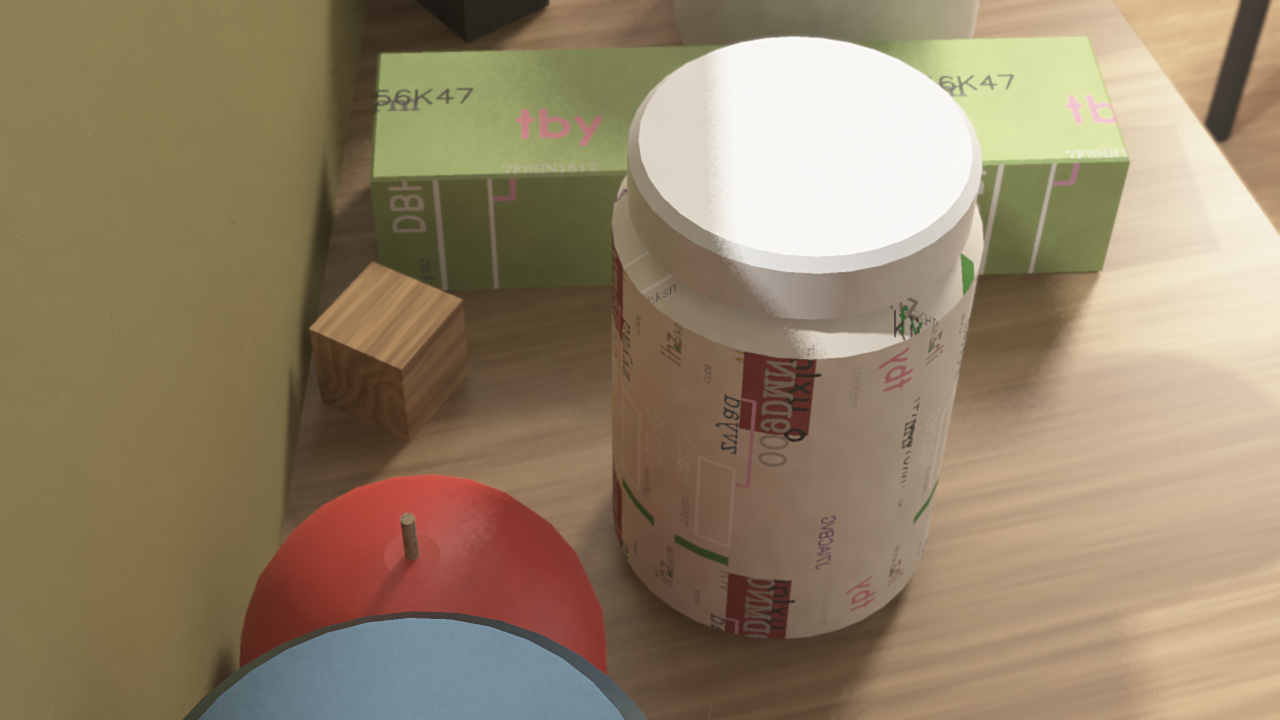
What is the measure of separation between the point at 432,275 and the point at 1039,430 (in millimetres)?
147

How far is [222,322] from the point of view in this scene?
355 mm

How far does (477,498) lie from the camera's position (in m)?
0.352

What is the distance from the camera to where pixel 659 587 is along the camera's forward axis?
1.306 ft

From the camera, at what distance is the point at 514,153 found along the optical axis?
0.447 metres

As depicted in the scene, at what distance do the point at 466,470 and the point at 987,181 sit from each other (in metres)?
0.138

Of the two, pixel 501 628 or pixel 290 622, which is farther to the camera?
pixel 290 622

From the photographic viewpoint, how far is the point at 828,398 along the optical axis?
1.117ft

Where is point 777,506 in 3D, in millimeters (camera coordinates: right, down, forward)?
(26, 27, 363)

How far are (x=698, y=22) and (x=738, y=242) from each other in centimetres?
21.0

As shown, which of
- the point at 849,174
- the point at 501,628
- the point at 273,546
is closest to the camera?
the point at 501,628

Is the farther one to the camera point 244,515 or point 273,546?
point 273,546

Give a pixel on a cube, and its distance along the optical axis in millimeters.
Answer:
(390,351), 422 millimeters

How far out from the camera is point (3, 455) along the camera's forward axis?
232 millimetres

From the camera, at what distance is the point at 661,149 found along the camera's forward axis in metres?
0.339

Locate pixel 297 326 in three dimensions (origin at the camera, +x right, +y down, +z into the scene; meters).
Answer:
(-0.077, -0.008, 0.435)

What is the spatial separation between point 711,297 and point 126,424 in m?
0.101

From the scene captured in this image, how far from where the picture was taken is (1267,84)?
1.978 m
